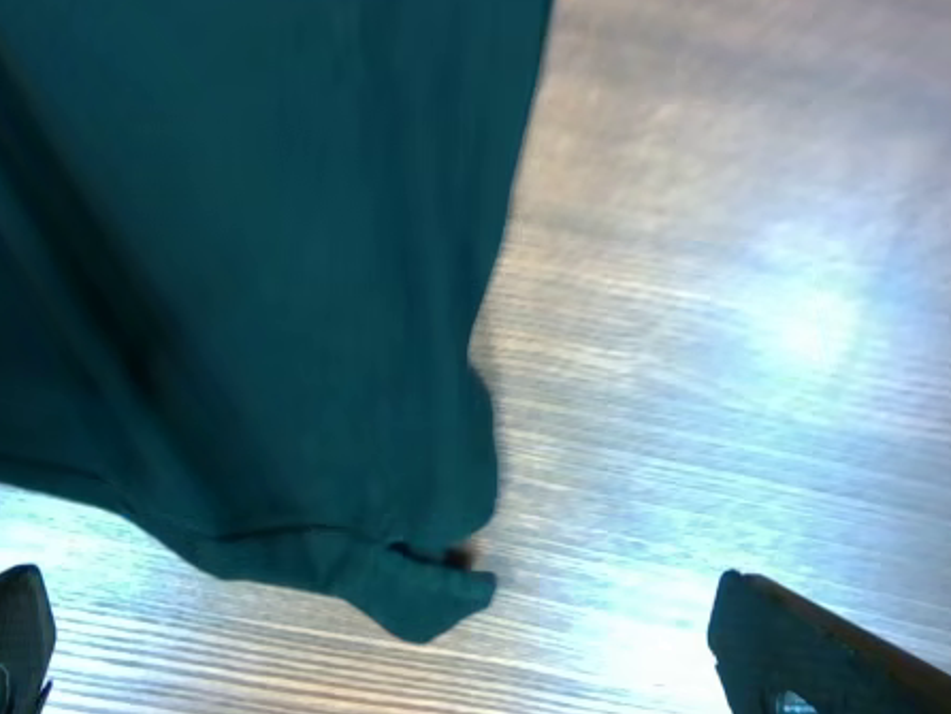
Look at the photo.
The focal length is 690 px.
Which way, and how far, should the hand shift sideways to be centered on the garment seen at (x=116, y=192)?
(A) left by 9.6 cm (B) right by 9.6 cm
A
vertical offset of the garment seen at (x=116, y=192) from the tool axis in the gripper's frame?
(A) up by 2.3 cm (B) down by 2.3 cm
A
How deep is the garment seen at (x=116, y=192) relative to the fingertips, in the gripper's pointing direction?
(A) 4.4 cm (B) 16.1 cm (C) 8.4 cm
B
